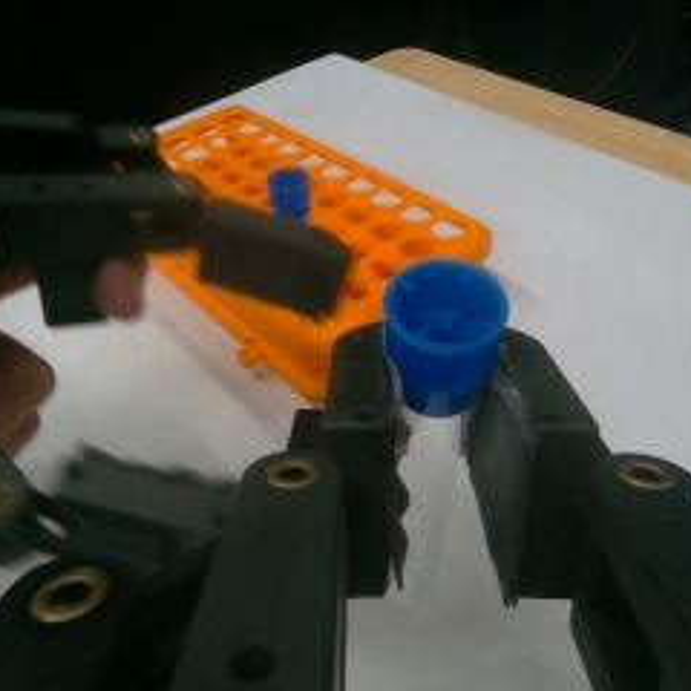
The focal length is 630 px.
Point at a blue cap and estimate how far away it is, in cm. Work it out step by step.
Pixel: (444, 297)
Opposite edges: (447, 260), (447, 413)
Size in pixels = 413 − 260 = 153 px
Real size ≈ 1.9 cm
Distance = focal length × real size / size in pixels = 630 × 1.9 / 153 = 7.8 cm
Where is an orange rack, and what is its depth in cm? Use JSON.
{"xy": [398, 226], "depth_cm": 32.8}
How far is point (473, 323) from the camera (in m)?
0.078
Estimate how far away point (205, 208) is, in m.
0.164
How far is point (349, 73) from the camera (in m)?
0.594
